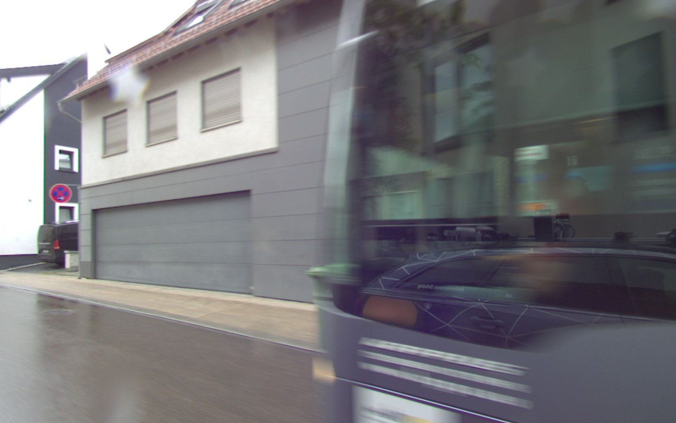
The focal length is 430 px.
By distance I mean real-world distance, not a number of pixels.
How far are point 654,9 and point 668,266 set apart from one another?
878 mm

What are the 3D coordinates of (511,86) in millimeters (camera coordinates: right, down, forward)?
(691, -482, 1799)

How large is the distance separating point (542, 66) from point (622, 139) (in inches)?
16.3

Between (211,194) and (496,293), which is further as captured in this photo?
(211,194)

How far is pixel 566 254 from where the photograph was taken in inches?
71.2

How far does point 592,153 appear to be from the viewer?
188 centimetres

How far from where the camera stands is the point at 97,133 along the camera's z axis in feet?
43.3

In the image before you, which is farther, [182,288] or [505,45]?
[182,288]

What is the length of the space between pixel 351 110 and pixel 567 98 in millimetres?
864

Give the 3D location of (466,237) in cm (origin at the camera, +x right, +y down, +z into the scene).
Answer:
(198, 40, 687)

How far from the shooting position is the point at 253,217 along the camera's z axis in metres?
9.30

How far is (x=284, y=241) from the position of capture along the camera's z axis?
8853 millimetres

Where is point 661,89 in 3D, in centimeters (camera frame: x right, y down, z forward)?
(110, -40, 157)

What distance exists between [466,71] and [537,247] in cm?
81

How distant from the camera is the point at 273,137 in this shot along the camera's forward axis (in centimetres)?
919

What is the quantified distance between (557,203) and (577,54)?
0.70m

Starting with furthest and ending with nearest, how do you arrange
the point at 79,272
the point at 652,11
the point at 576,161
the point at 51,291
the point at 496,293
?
the point at 79,272, the point at 51,291, the point at 496,293, the point at 576,161, the point at 652,11

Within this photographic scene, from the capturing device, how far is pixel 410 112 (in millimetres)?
1897

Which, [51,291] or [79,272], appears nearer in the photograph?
[51,291]

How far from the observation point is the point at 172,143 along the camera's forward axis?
11080 millimetres

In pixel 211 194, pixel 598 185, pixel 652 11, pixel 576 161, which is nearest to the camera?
pixel 652 11

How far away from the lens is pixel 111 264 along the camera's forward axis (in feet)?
41.3

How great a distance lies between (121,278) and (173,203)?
3220 millimetres
